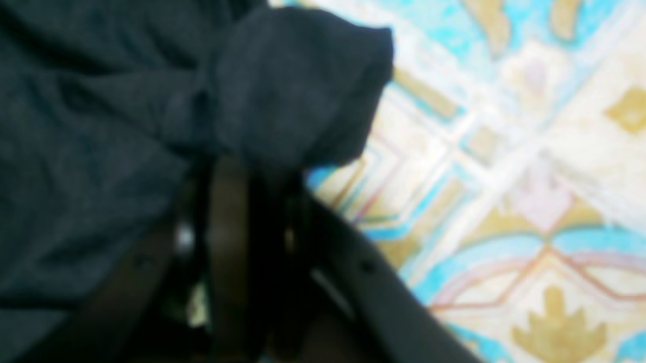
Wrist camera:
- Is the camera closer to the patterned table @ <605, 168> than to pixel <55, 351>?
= no
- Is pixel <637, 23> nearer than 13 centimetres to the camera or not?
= yes
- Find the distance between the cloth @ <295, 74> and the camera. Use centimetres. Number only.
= 10.8
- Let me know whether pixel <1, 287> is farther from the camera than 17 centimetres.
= no
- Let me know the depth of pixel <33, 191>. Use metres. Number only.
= 0.124
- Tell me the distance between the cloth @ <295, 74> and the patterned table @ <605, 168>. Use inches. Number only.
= 2.6
